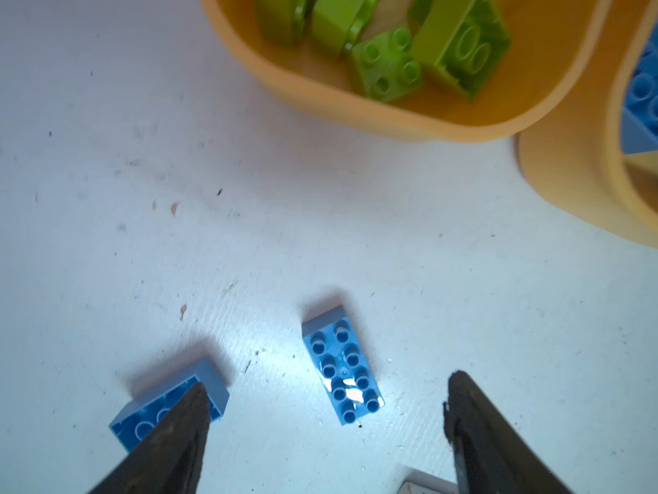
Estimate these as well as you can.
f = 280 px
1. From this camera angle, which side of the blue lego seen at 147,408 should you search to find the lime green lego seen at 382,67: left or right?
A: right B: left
A
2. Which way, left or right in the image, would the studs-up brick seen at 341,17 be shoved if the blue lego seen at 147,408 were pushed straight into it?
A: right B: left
A
